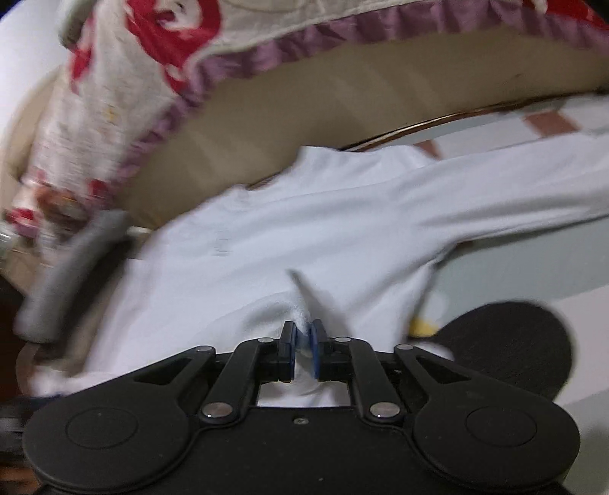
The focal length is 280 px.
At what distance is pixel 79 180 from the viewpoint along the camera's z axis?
0.611 m

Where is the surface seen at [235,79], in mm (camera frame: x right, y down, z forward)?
(-97, -282, 360)

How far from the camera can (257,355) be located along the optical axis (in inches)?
3.45

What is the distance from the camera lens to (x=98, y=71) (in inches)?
14.31

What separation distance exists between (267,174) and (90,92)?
451mm

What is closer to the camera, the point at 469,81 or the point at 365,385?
the point at 365,385

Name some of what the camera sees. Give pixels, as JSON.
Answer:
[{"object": "shirt", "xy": [304, 228]}]

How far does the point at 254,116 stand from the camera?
1.333ft

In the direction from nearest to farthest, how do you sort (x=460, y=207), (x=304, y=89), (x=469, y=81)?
(x=460, y=207) → (x=469, y=81) → (x=304, y=89)

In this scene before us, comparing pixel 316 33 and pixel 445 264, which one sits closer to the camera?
pixel 445 264

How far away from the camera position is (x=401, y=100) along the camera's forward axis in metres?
0.330

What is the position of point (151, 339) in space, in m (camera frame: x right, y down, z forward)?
(-0.192, 0.098, 0.324)

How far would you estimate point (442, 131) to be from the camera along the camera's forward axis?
277 mm

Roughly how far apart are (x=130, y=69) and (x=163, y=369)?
0.539 meters

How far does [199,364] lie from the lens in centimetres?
7.6

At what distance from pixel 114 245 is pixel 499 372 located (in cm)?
69.1

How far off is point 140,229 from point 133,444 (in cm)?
70.5

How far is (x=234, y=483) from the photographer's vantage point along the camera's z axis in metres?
0.037
